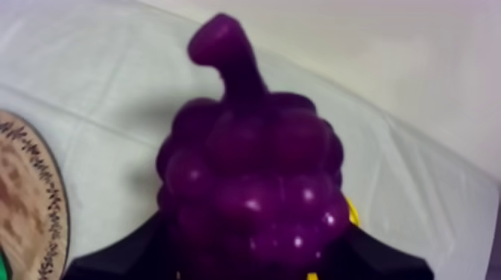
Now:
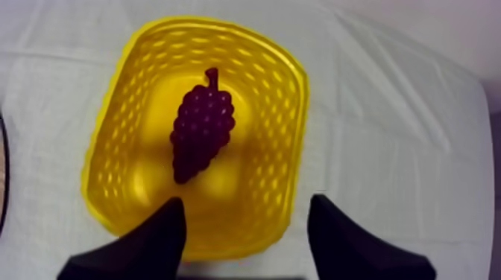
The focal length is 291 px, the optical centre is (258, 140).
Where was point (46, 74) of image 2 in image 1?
[110, 151]
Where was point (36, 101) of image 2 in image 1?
[99, 178]
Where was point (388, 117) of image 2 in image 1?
[408, 228]
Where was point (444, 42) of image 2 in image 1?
[476, 155]
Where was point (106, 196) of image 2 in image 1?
out of view
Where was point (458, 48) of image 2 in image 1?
[486, 161]
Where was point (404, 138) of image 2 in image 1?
[416, 245]
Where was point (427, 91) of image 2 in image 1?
[448, 201]
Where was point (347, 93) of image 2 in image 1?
[381, 207]
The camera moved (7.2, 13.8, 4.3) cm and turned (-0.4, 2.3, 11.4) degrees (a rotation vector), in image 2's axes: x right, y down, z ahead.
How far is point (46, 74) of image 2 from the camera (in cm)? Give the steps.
Match in image 1: (110, 151)
Lens distortion: too large to triangulate
Estimated depth ≈ 29.3 cm
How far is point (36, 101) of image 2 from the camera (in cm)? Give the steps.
Match in image 1: (99, 178)
Lens distortion: too large to triangulate
Estimated depth ≈ 28.4 cm
